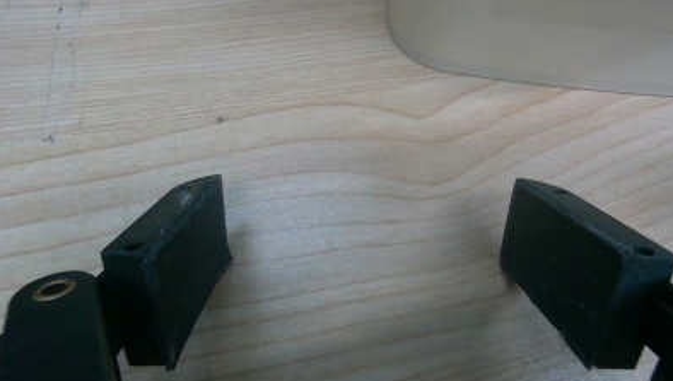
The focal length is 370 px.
Report the depth value at the surface at 578,79. -> approximately 127 mm
Of the two, the surface at 429,168 and the surface at 395,369, which one is farther back? -> the surface at 429,168
What is the distance between the camera and the surface at 228,275? -> approximately 101 mm
Find the depth of the surface at 458,26. -> approximately 116 mm
how far away is the surface at 323,140 from the camera in this shot -> approximately 121 mm
Roughly how far is the surface at 228,275 from the surface at 339,265 in the actual scene? -> approximately 31 mm
